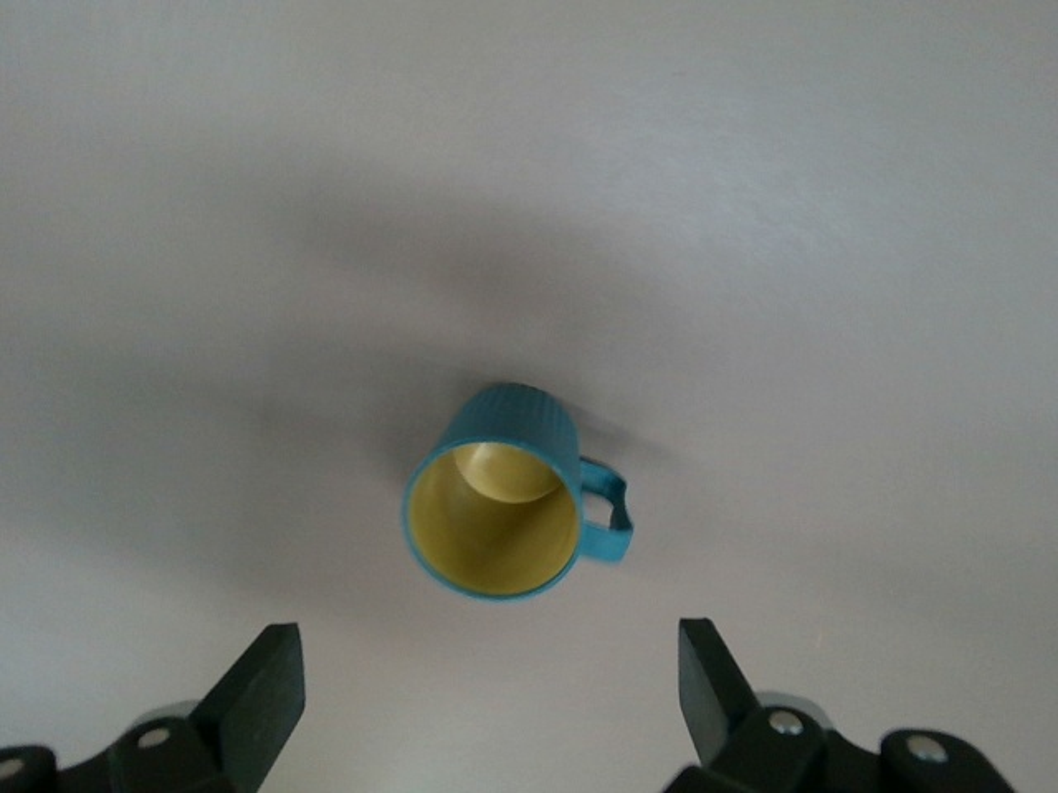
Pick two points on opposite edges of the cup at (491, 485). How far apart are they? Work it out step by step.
Physical size: about 8.4 cm
Edge pixels: (446, 431), (564, 573)
Apparent size = sqrt((564 - 446)^2 + (573 - 431)^2) = 185 px
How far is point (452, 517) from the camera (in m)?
0.34
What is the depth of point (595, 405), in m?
0.36
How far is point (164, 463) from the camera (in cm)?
39.9
